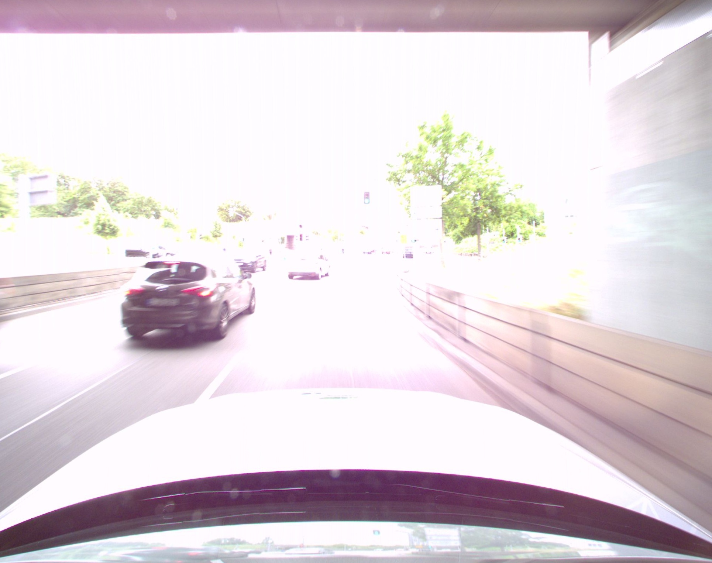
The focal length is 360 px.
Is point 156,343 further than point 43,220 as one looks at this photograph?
No

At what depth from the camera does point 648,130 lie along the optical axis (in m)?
5.33

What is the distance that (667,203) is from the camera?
16.8 feet

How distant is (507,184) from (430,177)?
8901 mm

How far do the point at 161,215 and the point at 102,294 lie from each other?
7365cm

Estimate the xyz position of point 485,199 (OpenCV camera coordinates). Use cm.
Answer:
(1154, -741, 3314)

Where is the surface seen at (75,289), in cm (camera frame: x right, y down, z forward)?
(-856, 25, 1022)

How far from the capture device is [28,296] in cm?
1700

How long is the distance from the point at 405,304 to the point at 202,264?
604cm

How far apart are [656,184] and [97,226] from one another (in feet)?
191

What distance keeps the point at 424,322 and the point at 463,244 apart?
57.8 meters

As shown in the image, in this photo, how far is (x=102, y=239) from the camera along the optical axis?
176 ft

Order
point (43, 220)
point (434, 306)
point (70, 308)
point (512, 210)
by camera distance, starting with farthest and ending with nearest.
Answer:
1. point (43, 220)
2. point (512, 210)
3. point (70, 308)
4. point (434, 306)

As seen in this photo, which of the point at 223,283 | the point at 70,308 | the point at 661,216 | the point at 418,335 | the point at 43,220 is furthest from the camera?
the point at 43,220

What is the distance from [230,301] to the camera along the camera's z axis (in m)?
6.85

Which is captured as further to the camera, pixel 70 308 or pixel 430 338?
pixel 70 308

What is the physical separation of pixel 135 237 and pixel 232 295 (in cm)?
6008

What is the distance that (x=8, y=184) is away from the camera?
16101 mm

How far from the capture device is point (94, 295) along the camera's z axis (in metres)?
10.8

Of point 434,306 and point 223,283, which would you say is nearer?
point 223,283

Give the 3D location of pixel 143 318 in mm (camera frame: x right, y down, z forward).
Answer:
(-3431, 577, 5532)

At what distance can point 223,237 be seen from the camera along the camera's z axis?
63524 mm

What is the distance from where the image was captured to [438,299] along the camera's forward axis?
24.2 feet
